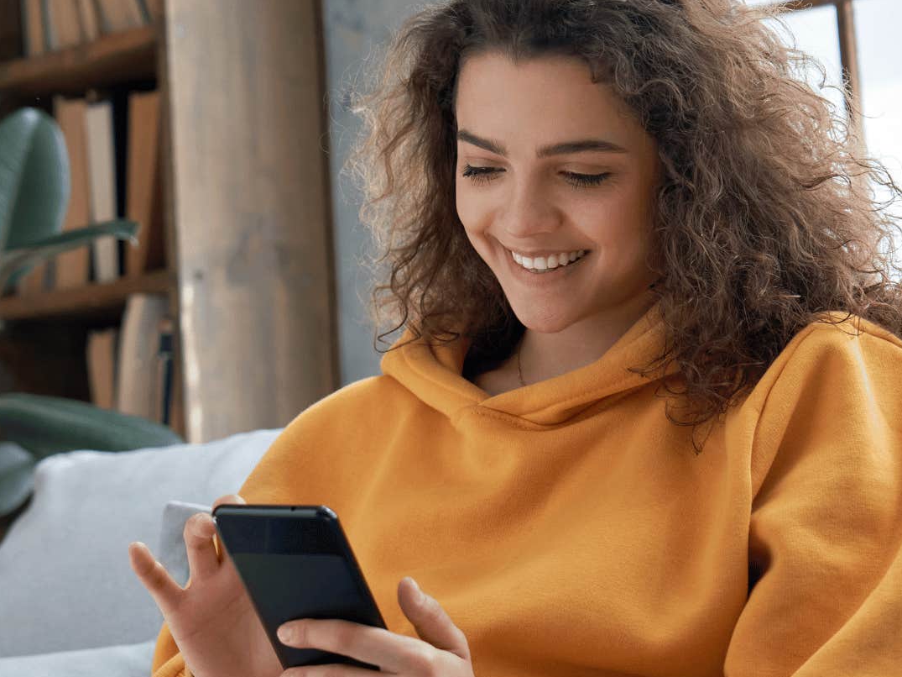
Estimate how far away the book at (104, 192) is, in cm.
244.1
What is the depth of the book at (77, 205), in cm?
249.0
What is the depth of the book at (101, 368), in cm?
250.6
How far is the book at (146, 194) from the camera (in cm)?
239.6
